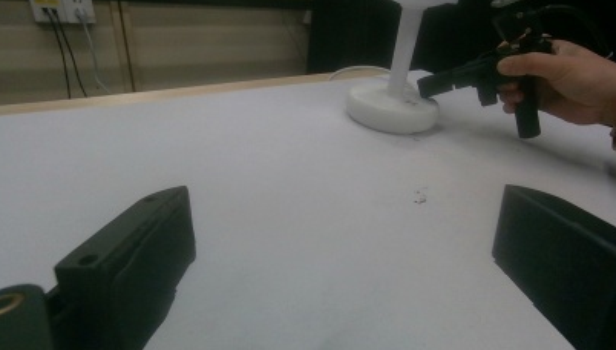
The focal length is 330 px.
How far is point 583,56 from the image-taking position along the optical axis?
1.100 ft

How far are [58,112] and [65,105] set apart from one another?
8.7 cm

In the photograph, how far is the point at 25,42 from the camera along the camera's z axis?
110.3cm

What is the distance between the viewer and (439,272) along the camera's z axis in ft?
0.680

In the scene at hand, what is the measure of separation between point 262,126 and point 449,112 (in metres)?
0.286

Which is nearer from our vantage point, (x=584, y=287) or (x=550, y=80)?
(x=584, y=287)

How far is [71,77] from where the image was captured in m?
1.230

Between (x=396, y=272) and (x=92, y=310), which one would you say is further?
(x=396, y=272)

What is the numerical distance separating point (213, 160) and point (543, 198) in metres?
0.256

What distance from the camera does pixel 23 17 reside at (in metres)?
1.075

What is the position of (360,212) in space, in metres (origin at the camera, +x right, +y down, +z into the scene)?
(0.040, 0.029, 0.252)

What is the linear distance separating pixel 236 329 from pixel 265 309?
0.018m

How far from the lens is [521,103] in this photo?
0.389 metres

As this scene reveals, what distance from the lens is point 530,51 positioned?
0.350m

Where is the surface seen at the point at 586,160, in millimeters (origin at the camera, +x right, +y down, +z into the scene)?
(329, -17, 387)

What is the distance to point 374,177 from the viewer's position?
0.300m

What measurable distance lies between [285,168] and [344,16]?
128.8 centimetres

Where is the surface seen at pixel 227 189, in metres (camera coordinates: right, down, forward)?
(-0.062, 0.011, 0.258)

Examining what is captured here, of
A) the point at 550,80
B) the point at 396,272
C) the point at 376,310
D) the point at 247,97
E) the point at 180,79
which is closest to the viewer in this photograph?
the point at 376,310

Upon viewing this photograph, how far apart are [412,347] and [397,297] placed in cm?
3.0

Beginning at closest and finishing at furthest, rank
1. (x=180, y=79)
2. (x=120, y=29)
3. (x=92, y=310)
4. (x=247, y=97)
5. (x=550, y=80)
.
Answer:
1. (x=92, y=310)
2. (x=550, y=80)
3. (x=247, y=97)
4. (x=120, y=29)
5. (x=180, y=79)

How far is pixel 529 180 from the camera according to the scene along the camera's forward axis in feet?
1.081
